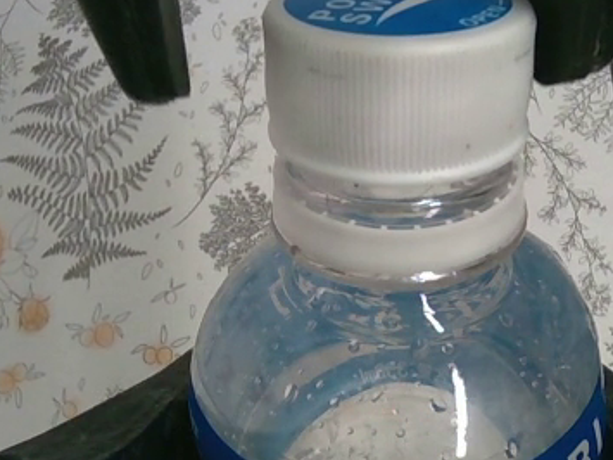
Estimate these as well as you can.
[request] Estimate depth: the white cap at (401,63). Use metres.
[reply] 0.06 m
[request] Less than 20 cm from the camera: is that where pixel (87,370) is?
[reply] no
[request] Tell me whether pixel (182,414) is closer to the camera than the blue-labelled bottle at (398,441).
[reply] no
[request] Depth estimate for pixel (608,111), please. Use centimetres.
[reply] 35 cm
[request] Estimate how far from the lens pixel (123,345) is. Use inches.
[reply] 15 in
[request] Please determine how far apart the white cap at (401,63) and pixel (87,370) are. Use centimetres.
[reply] 35 cm
